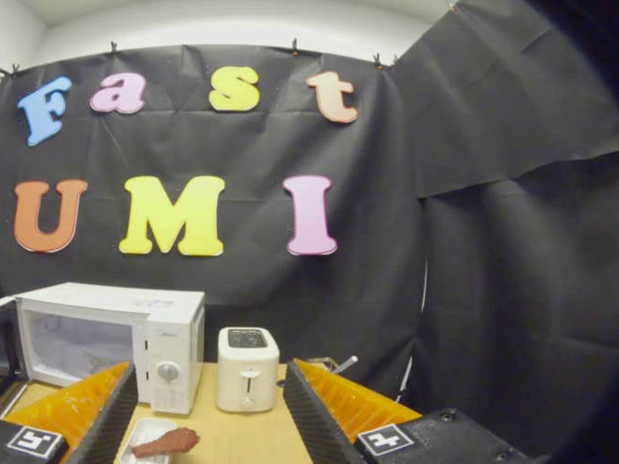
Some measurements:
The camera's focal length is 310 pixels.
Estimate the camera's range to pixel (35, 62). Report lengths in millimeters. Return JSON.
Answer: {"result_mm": 824}
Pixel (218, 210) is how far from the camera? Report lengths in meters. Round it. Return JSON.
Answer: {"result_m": 0.97}
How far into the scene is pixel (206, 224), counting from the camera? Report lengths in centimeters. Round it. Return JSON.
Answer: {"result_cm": 95}
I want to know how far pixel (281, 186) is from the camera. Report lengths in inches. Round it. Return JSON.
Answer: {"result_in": 41}
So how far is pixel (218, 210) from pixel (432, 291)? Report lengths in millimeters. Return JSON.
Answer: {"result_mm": 819}
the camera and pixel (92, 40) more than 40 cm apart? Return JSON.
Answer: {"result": true}
